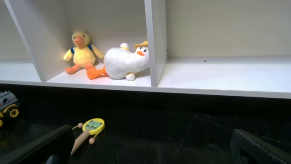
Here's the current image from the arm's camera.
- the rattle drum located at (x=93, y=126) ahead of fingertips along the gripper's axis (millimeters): 177
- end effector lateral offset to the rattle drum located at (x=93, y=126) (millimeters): left by 122
